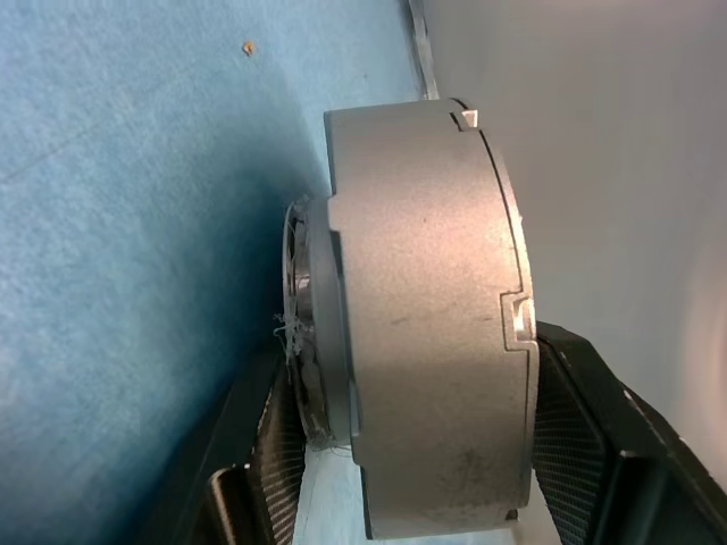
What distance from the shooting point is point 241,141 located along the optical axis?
11.3cm

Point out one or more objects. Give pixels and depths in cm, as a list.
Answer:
- housing [420, 308]: 6.9 cm

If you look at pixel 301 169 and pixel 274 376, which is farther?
pixel 301 169

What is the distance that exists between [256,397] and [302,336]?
0.013 m

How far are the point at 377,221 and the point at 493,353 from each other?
0.091 ft

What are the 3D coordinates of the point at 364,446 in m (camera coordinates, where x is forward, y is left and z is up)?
(0.074, 0.000, -0.028)

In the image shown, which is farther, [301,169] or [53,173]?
[301,169]

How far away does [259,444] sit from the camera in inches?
2.60

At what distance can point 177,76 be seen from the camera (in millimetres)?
93

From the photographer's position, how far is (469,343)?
69 mm

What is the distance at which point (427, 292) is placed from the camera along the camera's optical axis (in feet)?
0.228

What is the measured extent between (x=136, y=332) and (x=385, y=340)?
42mm

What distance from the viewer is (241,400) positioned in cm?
7.3

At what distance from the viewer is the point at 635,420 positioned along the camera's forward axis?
0.212 feet

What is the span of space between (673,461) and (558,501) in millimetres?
24

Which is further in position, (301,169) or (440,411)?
(301,169)

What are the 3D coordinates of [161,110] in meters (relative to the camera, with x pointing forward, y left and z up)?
(0.087, 0.040, 0.033)

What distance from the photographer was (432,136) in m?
0.084
